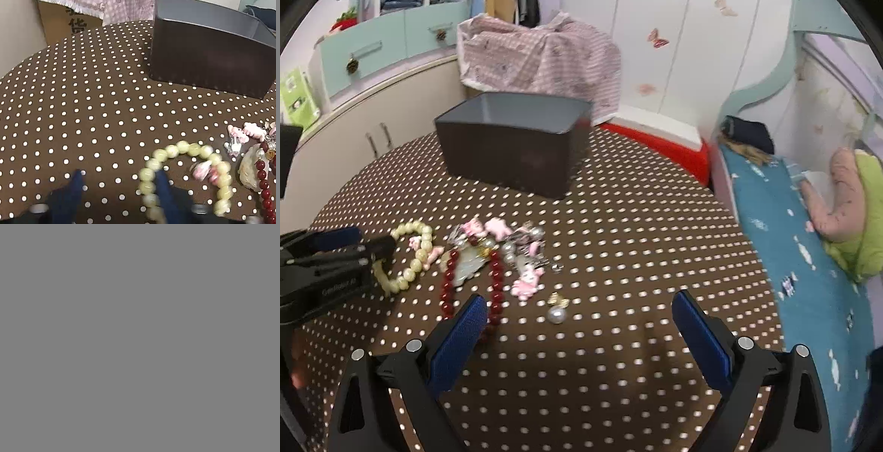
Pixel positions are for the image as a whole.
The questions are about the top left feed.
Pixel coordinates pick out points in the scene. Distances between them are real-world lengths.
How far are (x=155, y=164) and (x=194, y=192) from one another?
3.5cm

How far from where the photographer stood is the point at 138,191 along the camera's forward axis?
0.393 feet

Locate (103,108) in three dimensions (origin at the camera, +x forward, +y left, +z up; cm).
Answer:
(16.4, 3.0, 0.3)

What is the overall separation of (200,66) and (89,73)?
0.115 meters

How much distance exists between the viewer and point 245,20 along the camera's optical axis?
20.2 centimetres

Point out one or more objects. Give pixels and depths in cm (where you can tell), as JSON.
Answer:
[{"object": "brown polka-dot table", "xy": [60, 121], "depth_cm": 15.2}, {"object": "open dark box", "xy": [214, 54], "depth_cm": 15.7}, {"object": "white stone pendant", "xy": [250, 172], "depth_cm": 12.1}, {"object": "dark red bead bracelet", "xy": [275, 193]}, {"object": "pale green bead bracelet", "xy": [184, 181]}]

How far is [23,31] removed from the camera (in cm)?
73.9

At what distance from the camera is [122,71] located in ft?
0.651

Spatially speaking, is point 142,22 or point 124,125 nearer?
point 124,125

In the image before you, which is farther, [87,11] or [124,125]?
[87,11]

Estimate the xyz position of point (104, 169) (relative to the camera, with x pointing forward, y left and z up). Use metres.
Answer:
(0.128, 0.024, -0.041)

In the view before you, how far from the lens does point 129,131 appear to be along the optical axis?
0.493ft

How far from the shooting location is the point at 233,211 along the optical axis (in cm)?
11.1

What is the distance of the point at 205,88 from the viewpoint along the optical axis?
0.190 meters

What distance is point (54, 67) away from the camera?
0.658 feet

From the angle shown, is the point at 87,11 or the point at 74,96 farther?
the point at 87,11

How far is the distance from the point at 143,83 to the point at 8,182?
6.05 inches

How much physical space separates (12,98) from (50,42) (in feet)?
3.137
